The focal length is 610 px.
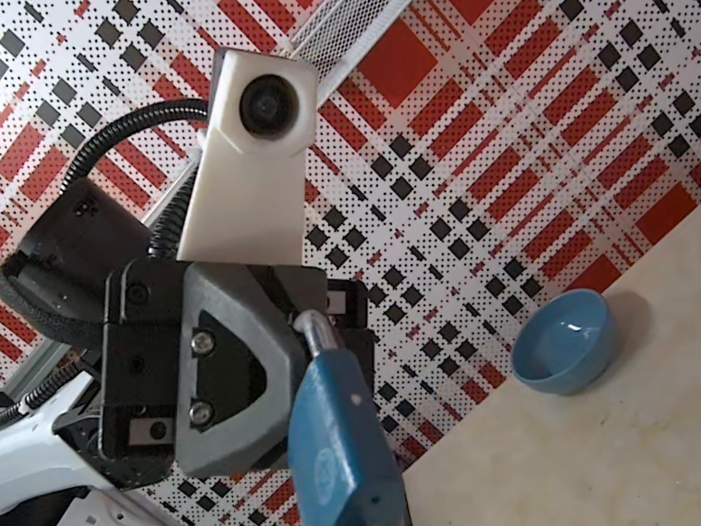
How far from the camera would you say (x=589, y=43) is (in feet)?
2.268

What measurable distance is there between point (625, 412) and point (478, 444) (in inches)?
6.99

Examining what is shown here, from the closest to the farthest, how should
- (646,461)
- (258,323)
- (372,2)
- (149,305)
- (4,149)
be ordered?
(258,323), (149,305), (646,461), (372,2), (4,149)

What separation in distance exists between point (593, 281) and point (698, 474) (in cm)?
33.1

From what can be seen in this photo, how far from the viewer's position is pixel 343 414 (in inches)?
4.85

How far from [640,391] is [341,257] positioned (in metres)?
0.349

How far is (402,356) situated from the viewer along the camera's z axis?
0.791 meters

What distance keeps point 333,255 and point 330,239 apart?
1.9 centimetres

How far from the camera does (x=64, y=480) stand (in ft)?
1.290

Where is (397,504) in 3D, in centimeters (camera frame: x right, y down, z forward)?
(0.9, 4.2, 11.4)

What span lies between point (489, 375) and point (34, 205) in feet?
1.956

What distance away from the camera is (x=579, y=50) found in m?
0.692

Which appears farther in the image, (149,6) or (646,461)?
(149,6)

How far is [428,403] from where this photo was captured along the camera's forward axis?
0.813 metres

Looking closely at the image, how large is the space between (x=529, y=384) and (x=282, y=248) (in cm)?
45.7

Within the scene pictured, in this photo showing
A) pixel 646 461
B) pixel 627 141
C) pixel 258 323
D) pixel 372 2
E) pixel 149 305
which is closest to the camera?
pixel 258 323

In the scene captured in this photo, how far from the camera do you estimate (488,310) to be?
779 mm

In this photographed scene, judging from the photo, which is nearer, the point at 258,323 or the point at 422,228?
the point at 258,323

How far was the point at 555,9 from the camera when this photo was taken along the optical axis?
677 mm

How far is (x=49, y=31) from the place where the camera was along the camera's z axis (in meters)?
0.645

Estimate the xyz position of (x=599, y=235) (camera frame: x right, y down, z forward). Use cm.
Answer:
(30.4, -3.1, 75.9)

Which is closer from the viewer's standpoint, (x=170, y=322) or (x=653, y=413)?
(x=170, y=322)

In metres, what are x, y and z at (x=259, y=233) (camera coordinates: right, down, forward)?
(-0.036, -0.011, 0.239)
